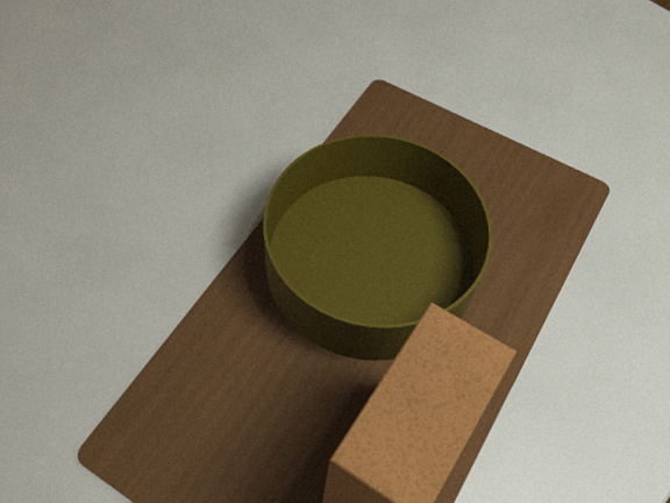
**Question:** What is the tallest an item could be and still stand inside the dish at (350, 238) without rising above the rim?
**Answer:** 4.6 cm

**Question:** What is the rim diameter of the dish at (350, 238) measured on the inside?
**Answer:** 14.3 cm

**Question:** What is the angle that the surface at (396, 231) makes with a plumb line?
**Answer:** 90 degrees

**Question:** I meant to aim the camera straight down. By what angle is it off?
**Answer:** 31 degrees

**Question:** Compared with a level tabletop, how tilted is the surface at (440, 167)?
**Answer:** 90 degrees

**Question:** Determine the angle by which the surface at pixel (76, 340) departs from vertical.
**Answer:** 90 degrees

